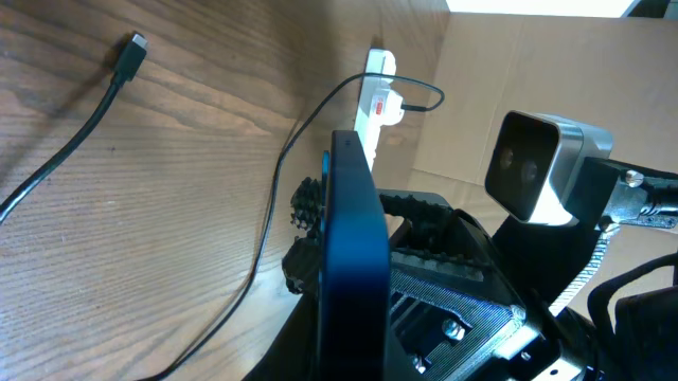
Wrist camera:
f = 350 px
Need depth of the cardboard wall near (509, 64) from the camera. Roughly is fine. The camera is 81 centimeters from the cardboard wall near (509, 64).
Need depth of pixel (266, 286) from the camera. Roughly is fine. The camera is 43 centimeters from pixel (266, 286).
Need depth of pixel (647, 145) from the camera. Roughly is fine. The camera is 70 centimeters from pixel (647, 145).
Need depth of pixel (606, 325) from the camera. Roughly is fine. The camera is 17 centimeters from pixel (606, 325).
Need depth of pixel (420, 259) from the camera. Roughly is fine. The camera is 13 centimeters from pixel (420, 259).
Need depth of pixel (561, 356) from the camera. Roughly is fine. The camera is 12 centimeters from pixel (561, 356).
